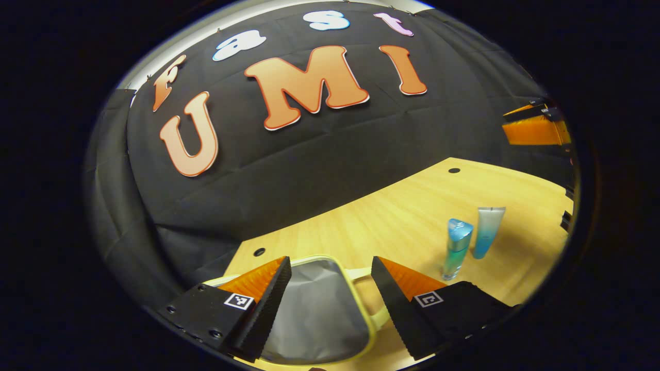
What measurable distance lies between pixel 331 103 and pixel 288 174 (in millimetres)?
330

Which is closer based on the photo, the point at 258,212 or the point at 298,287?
the point at 298,287

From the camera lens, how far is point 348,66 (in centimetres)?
45.4

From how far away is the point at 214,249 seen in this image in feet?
2.089

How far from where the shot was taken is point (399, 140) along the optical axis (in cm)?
61.2

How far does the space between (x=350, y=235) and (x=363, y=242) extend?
0.206ft

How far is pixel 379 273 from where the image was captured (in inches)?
4.72

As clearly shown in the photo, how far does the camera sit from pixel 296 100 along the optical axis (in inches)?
18.80

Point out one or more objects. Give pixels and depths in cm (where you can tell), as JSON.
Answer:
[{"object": "small suitcase", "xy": [314, 309], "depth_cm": 25.0}, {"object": "blue bottle", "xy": [456, 247], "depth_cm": 16.9}, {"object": "pale blue tube", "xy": [487, 232]}, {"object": "wooden table", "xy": [412, 206], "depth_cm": 50.3}]

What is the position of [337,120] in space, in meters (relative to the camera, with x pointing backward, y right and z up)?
(-0.539, 0.026, 0.271)

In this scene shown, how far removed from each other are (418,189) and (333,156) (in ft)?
1.181

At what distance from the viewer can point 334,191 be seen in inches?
25.72

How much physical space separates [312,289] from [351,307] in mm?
108

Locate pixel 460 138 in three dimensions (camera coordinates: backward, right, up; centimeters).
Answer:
(-66.7, 72.9, 31.7)

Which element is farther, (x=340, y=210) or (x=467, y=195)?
(x=340, y=210)

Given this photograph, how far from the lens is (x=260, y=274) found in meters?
0.099

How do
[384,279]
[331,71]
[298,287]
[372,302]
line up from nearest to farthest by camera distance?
[384,279], [372,302], [298,287], [331,71]

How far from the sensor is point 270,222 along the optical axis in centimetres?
66.2
